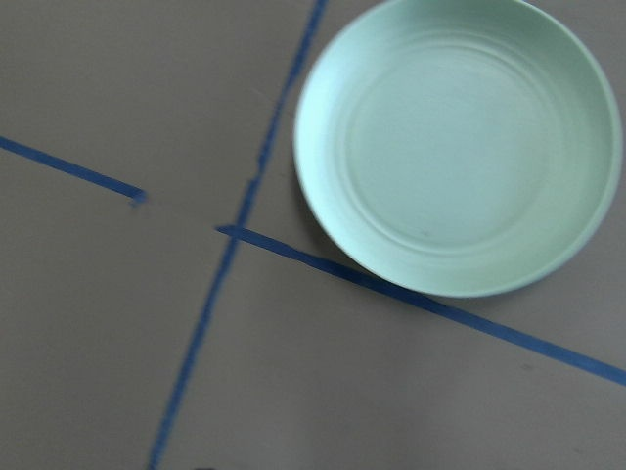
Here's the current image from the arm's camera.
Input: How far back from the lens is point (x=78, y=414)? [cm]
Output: 38.8 cm
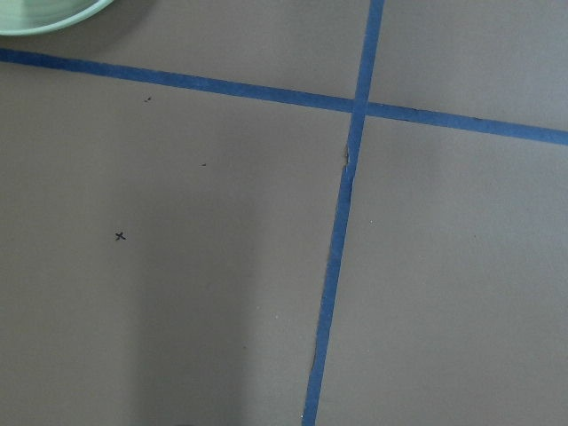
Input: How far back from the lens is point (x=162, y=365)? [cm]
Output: 32.0 cm
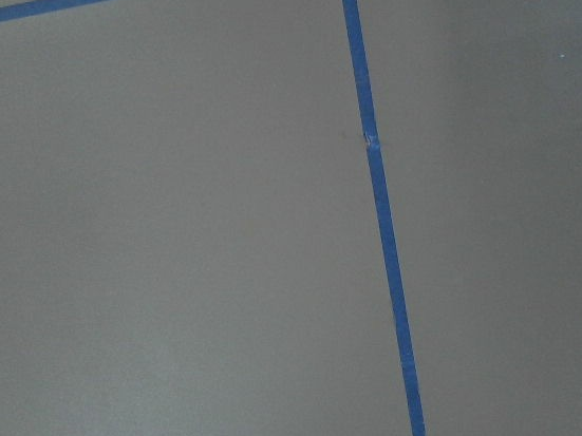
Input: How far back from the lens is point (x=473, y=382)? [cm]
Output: 35.8 cm
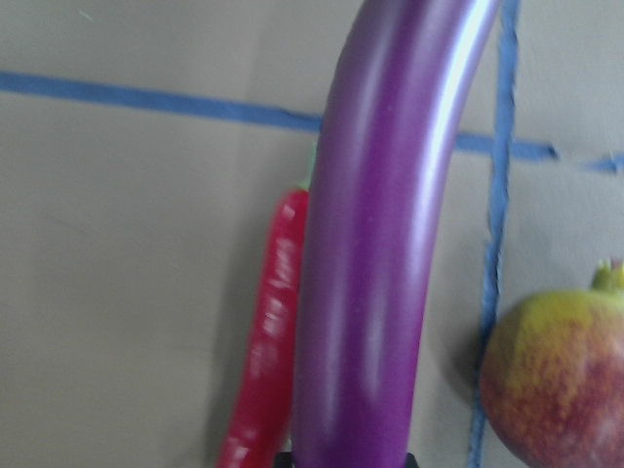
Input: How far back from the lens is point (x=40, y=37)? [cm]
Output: 22.8 cm
